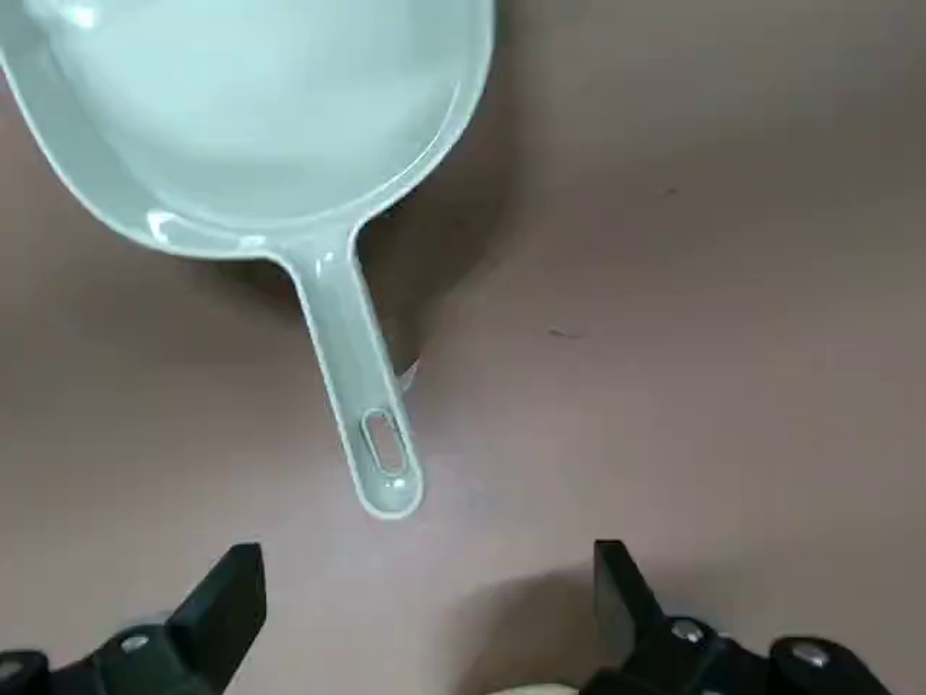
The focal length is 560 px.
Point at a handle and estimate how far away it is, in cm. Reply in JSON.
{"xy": [323, 264], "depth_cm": 26.1}
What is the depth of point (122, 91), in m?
0.28
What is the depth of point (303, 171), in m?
0.29
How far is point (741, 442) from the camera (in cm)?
33.7
